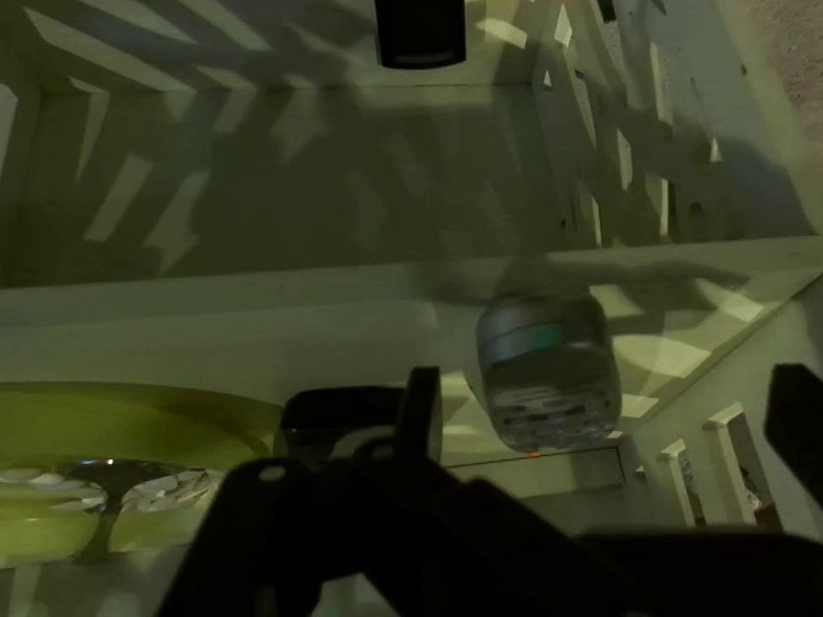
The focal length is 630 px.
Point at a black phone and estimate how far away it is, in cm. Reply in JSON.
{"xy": [339, 420], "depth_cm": 21.7}
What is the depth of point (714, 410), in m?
0.267
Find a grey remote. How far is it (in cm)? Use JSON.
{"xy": [548, 378], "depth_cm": 17.2}
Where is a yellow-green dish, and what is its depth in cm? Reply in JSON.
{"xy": [109, 411], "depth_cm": 19.2}
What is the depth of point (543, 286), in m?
0.172
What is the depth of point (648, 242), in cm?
32.8
